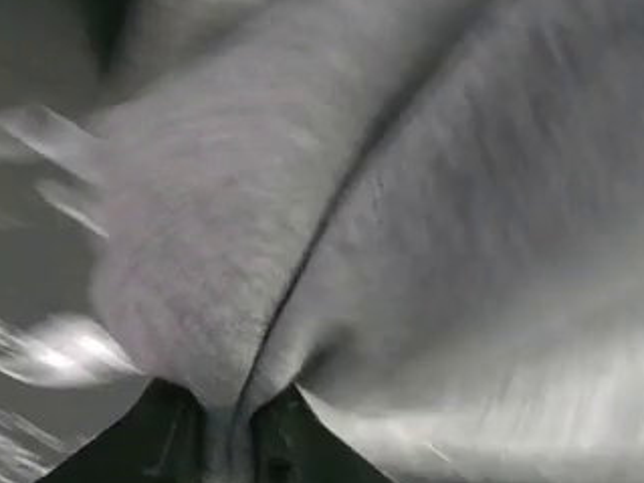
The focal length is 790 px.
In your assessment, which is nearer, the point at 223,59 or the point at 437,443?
the point at 223,59

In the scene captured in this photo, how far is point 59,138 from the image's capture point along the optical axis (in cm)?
13.8

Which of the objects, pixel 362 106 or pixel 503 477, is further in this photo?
pixel 503 477

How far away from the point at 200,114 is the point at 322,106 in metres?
0.021

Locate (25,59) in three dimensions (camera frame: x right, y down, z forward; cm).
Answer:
(-4.9, -3.0, 12.6)

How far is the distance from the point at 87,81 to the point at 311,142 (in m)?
0.040

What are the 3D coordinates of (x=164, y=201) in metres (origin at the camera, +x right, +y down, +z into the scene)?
(-0.029, -0.007, 0.142)

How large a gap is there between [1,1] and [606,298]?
0.139m

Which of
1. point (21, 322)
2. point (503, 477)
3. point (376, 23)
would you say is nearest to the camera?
point (376, 23)

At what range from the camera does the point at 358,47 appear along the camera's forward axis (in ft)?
0.428

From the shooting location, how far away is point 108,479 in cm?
8.3

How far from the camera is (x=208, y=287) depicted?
0.458ft

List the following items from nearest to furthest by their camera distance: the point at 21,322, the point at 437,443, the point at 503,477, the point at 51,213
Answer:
the point at 51,213 → the point at 21,322 → the point at 437,443 → the point at 503,477

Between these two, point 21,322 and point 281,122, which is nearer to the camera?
point 281,122

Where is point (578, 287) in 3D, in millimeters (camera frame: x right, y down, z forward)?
(55, 10, 177)

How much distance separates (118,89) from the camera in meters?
0.132

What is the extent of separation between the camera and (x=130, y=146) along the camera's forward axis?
13.7 cm

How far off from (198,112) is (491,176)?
5.7 cm

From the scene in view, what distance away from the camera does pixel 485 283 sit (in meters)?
0.170

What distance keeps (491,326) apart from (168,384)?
0.085m

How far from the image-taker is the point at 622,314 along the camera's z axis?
188mm

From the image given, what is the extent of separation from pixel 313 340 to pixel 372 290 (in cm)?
1.9

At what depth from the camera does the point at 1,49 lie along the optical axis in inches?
4.87
